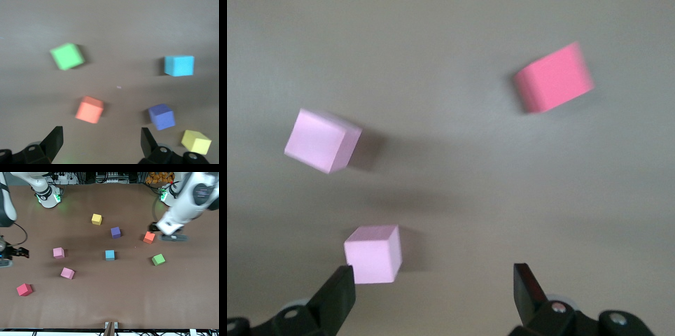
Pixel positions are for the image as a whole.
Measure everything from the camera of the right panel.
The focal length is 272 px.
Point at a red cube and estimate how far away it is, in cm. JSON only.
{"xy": [553, 77], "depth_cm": 32.4}
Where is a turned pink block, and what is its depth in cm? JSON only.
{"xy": [321, 140], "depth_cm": 35.0}
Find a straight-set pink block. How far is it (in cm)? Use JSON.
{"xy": [373, 253], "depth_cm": 36.0}
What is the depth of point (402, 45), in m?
0.379
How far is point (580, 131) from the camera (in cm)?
39.4
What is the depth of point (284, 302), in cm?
45.0
